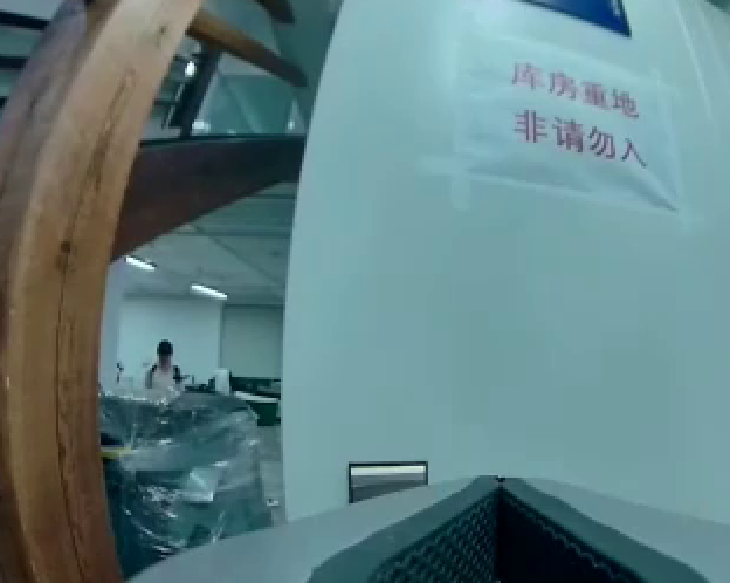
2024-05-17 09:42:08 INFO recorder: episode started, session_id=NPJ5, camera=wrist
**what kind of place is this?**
indoors, looks like an office or workshop

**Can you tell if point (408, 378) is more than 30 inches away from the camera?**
No.

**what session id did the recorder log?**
NPJ5

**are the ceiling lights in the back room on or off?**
on

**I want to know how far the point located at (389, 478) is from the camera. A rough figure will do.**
11 inches.

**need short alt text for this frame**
A white wall with a red-lettered Chinese sign beside a curved wooden beam, with a person in the room behind.

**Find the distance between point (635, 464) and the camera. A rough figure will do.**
11 inches.

